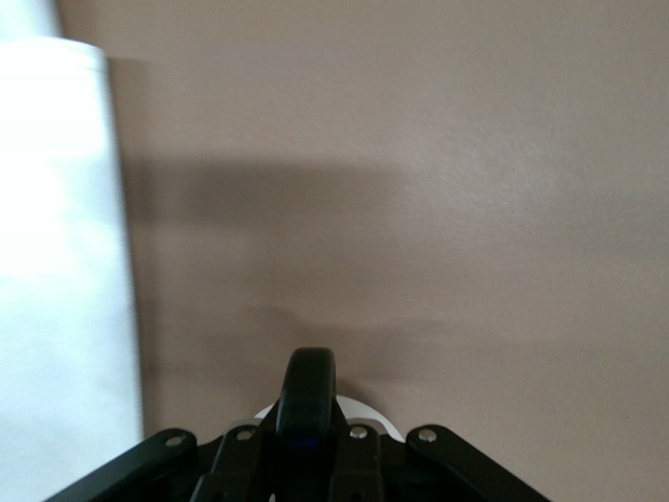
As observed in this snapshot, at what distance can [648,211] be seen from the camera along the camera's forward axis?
189 millimetres

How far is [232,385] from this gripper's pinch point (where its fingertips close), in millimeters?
64

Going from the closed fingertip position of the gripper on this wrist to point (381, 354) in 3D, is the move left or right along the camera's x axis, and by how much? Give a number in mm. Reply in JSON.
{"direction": "right", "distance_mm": 33}

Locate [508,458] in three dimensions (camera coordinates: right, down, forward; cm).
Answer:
(9.1, 10.9, 21.2)

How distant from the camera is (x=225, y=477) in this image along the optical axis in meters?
0.091

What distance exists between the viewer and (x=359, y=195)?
0.629ft

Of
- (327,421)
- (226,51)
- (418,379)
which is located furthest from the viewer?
(418,379)

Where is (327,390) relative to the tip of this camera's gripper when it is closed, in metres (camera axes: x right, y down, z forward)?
(0.008, -0.016, -0.035)

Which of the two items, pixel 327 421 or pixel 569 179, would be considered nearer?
pixel 327 421

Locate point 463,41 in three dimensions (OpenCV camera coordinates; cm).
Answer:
(5.6, -9.4, 17.9)

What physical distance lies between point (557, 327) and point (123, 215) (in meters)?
0.221

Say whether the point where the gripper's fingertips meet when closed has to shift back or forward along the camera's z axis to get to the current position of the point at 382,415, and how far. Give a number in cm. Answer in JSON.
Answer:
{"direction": "forward", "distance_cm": 4.5}

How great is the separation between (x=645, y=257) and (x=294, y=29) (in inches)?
7.74

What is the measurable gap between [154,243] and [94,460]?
0.416 ft

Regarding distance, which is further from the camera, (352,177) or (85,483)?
(352,177)

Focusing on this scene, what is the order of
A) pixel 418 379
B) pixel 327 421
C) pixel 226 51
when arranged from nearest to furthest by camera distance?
pixel 327 421 → pixel 226 51 → pixel 418 379

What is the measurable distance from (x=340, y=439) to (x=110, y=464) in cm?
6.0

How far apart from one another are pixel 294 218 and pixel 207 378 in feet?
0.314

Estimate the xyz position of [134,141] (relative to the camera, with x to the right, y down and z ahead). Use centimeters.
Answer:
(-9.6, -5.3, 19.1)

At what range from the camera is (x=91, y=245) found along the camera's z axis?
0.647 feet

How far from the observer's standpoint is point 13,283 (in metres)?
0.202

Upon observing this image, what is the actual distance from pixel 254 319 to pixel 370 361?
0.205ft

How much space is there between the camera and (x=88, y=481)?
97mm

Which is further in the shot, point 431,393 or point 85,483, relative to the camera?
point 431,393

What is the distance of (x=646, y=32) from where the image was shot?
0.176 m

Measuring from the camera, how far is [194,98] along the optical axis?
187 mm

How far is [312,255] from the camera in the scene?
19.7 centimetres
